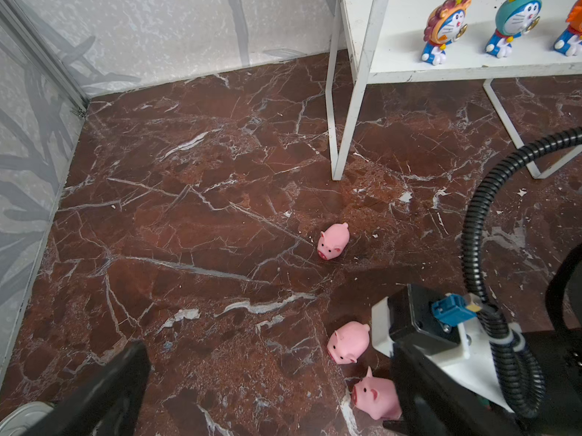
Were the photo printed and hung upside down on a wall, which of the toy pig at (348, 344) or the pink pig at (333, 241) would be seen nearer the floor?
The pink pig.

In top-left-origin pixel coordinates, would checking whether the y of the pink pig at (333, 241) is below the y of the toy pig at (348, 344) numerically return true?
Yes.

